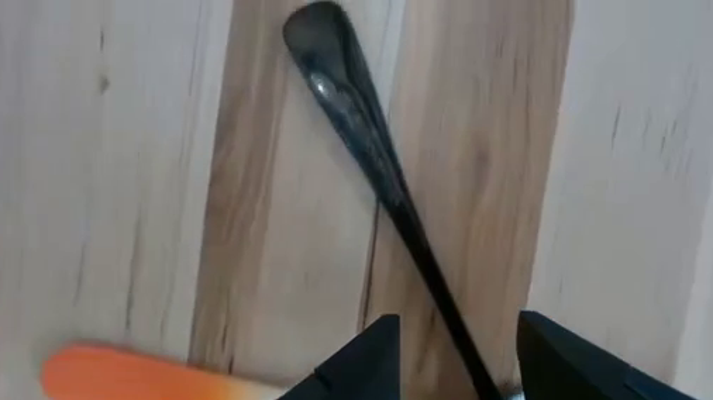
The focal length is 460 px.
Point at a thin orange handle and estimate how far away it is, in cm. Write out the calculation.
Location: (96, 375)
Edges: (41, 375), (242, 379)
Apparent span = sqrt((242 - 41)^2 + (379 - 375)^2) = 201 px
True span: about 5.4 cm
Distance from the camera = focal length * true span / apparent span = 460 * 5.4 / 201 = 12.4 cm
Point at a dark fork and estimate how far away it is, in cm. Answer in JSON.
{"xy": [319, 34], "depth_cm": 11.6}
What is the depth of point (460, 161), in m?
0.12
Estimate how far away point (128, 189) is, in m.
0.12
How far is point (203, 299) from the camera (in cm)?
12.2
